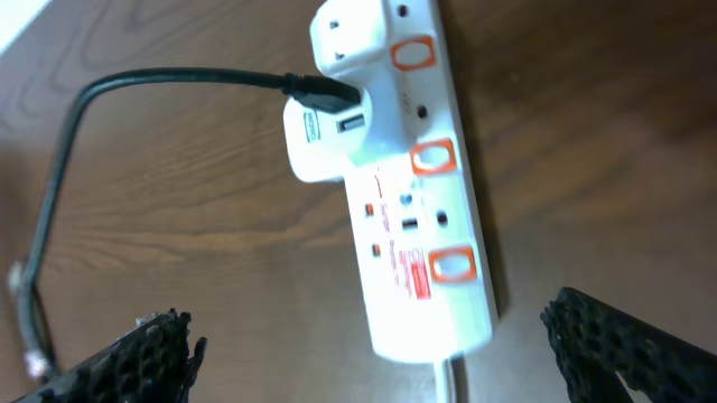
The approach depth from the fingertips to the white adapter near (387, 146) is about 8 cm.
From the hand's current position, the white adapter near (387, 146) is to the right.
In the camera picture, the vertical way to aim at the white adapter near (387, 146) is up.
